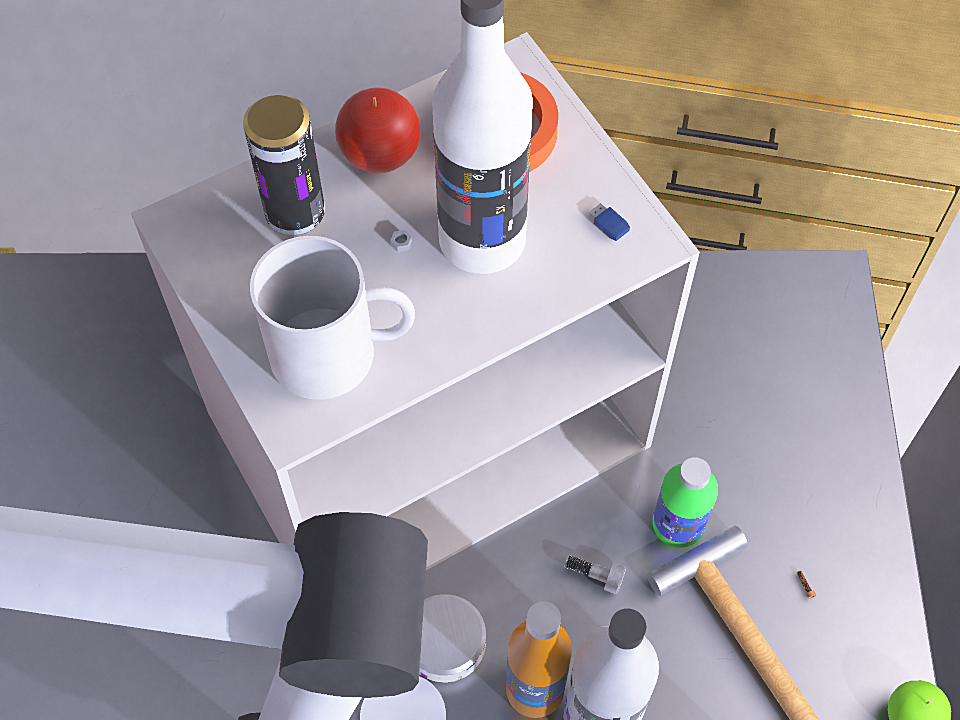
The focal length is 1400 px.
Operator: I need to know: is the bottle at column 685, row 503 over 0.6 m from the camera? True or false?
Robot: True.
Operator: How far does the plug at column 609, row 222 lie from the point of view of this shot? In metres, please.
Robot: 1.22 m.
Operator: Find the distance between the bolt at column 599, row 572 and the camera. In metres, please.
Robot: 1.47 m.
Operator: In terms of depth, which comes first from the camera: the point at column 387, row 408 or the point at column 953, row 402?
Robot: The point at column 387, row 408.
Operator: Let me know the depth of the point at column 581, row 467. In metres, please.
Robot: 1.55 m.
